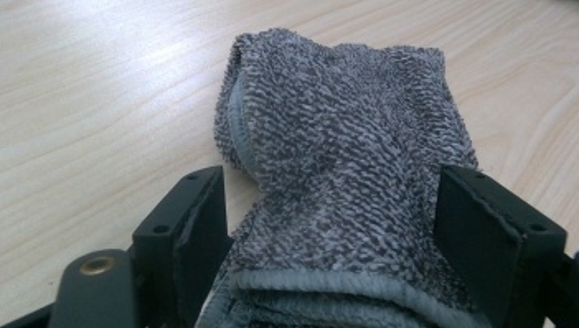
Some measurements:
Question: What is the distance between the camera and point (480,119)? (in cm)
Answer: Its depth is about 18.3 cm.

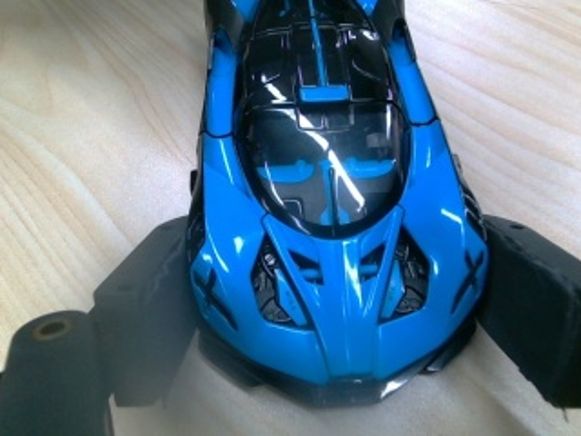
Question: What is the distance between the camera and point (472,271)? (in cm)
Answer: Its depth is about 8.3 cm.

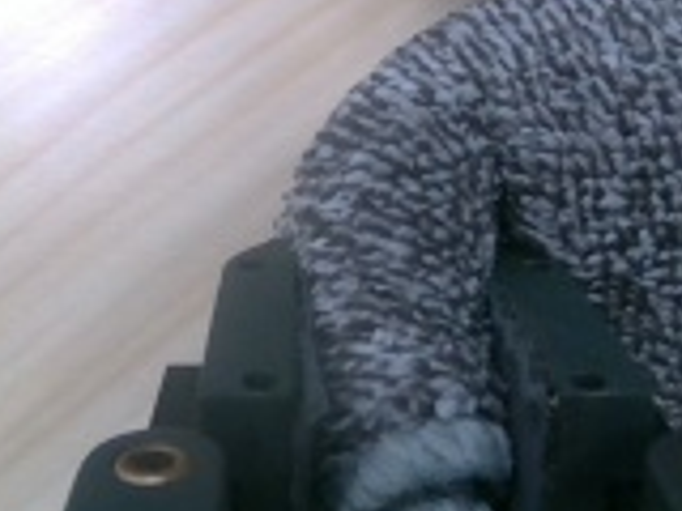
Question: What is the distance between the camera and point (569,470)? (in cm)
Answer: Its depth is about 7.7 cm.

